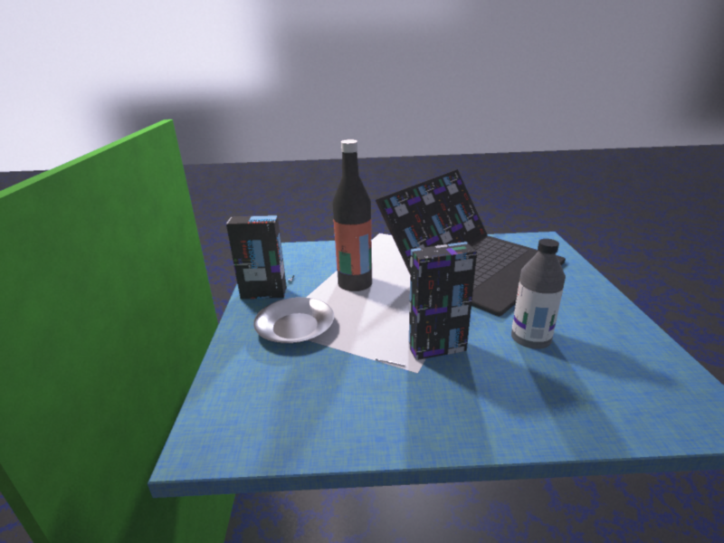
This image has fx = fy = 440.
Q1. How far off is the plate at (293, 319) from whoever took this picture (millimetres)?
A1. ~822 millimetres.

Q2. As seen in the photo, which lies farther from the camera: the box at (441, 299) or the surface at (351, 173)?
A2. The surface at (351, 173).

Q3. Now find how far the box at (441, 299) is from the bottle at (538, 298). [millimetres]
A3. ~159 millimetres.

